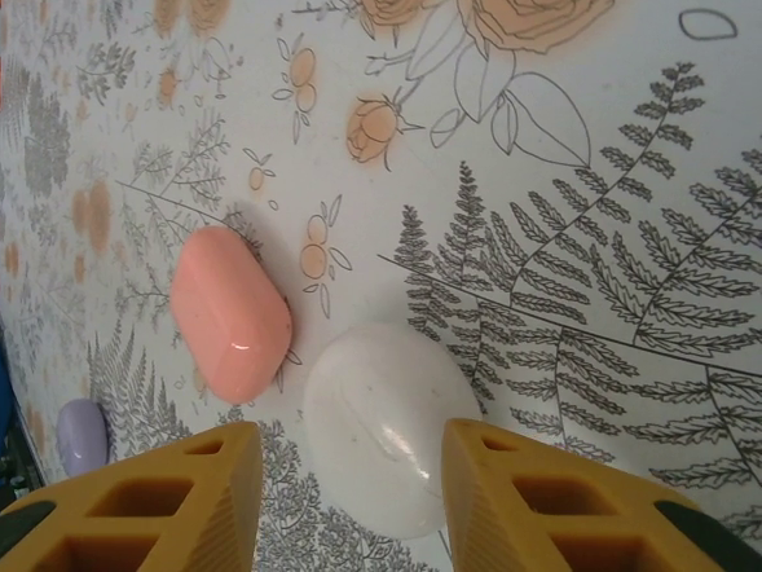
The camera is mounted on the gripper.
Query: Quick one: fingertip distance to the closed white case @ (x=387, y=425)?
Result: 0.8 inches
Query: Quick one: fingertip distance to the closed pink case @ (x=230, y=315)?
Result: 3.0 inches
